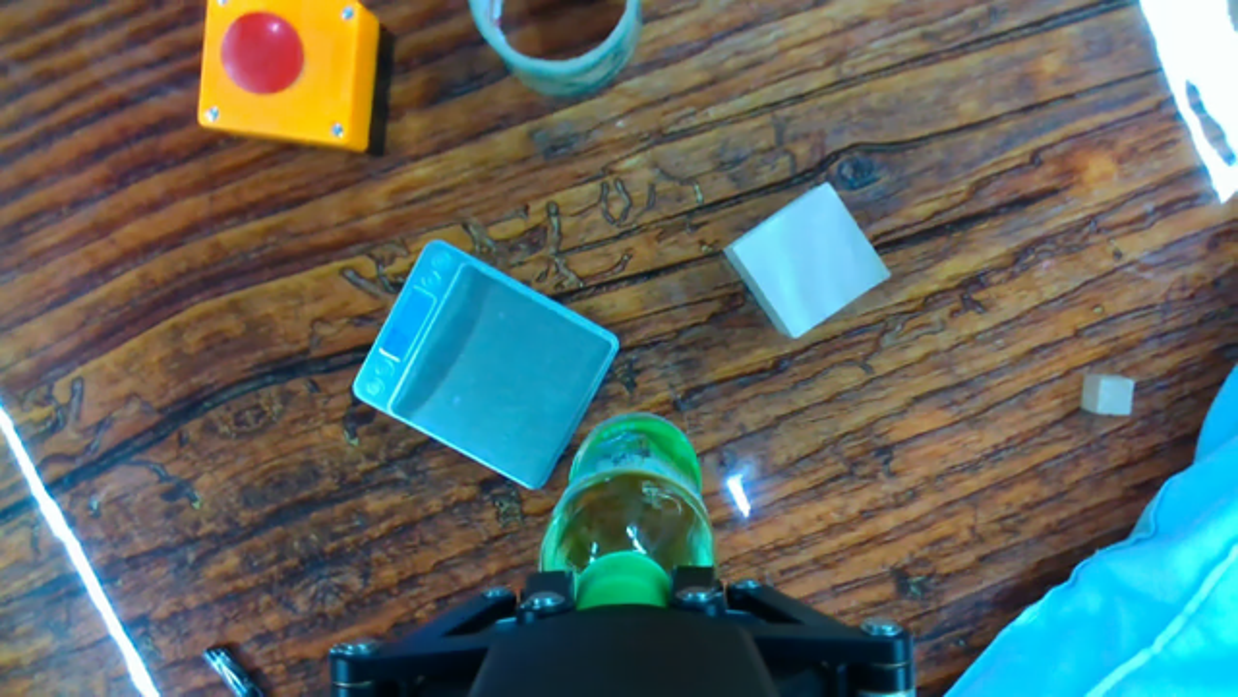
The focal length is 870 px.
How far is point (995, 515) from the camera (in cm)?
52.3
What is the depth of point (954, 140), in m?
0.499
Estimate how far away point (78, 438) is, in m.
0.529
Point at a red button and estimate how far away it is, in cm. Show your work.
Position in the image: (264, 57)
Opposite edges: (223, 53), (302, 53)
Span in the image = 302 - 223 = 79 px
True span ≈ 3.8 cm
Distance = focal length · true span / span in the image = 870 · 3.8 / 79 = 41.8 cm
